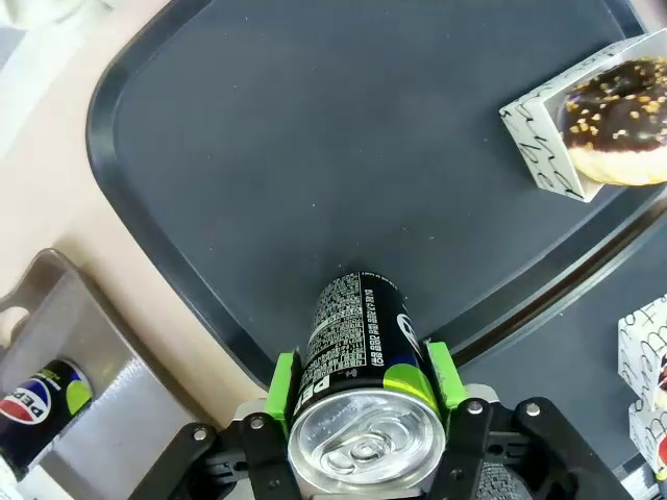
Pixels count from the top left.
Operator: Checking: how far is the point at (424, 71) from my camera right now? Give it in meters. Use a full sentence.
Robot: The estimated depth of the point at (424, 71) from the camera is 0.184 meters.
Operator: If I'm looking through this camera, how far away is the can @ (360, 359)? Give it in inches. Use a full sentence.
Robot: Along the camera's viewing axis, the can @ (360, 359) is 4.7 inches out.
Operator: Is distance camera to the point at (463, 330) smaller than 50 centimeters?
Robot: yes
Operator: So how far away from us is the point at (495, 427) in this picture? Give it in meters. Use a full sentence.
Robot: From the lens, the point at (495, 427) is about 0.094 meters away.
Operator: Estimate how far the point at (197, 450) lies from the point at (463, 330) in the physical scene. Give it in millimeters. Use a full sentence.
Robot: The point at (463, 330) and the point at (197, 450) sit about 181 millimeters from each other.
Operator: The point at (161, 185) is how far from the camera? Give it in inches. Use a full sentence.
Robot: The range from the camera to the point at (161, 185) is 8.3 inches.
